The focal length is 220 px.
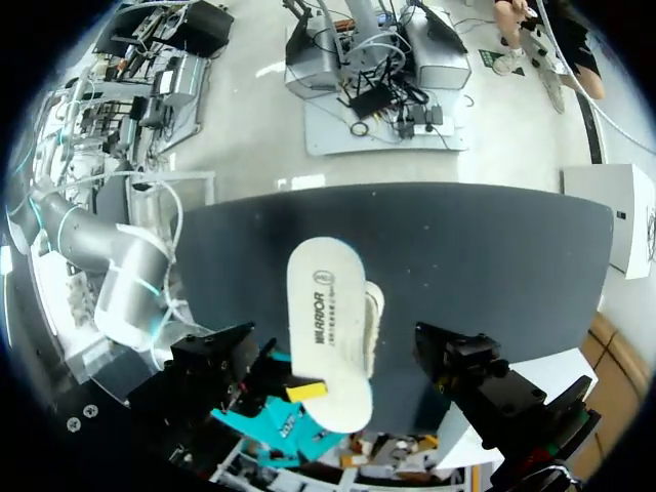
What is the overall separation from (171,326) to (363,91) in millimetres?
1089

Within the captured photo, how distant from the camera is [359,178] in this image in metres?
1.022

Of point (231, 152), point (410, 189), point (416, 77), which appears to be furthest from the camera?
point (231, 152)

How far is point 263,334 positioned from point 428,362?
48.5 cm

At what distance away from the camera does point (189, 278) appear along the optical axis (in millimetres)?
543

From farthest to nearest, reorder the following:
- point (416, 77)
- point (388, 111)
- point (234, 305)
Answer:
point (388, 111)
point (416, 77)
point (234, 305)

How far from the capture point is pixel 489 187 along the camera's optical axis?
266 mm

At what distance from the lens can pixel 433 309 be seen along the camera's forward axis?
0.347m

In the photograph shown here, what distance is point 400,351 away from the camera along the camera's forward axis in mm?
389

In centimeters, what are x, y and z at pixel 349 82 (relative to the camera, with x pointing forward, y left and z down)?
(78.2, -6.9, -78.9)

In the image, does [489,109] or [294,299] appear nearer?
[294,299]

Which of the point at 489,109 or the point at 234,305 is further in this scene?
the point at 489,109

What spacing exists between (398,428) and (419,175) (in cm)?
102.3

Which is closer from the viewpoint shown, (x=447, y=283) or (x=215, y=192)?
(x=447, y=283)

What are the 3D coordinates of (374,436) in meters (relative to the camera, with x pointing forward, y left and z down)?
(1.270, -0.329, 1.498)

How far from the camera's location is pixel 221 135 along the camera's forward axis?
3.962ft

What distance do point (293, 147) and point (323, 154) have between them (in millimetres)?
219

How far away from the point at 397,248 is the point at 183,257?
0.576 metres

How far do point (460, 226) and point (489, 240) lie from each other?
0.059 metres

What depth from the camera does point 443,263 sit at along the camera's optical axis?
322 mm

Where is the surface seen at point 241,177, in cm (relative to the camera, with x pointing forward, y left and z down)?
(123.7, 59.0, -47.3)

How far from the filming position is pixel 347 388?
0.187 meters

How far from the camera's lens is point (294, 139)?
1.069m
